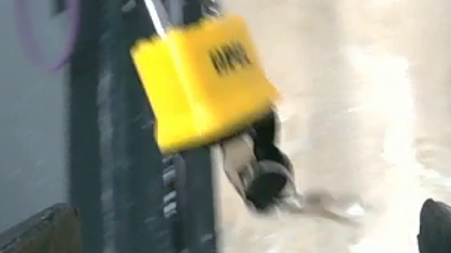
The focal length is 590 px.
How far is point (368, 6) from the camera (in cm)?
39.3
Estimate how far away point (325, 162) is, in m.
0.396
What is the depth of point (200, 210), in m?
0.444
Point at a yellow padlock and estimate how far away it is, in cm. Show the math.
Location: (206, 84)
Endpoints: (190, 25), (224, 138)
Apparent span = sqrt((224 - 190)^2 + (138 - 25)^2) = 118 px
Physical span: about 3.7 cm
Distance from the camera = focal length * physical span / apparent span = 590 * 3.7 / 118 = 18.5 cm
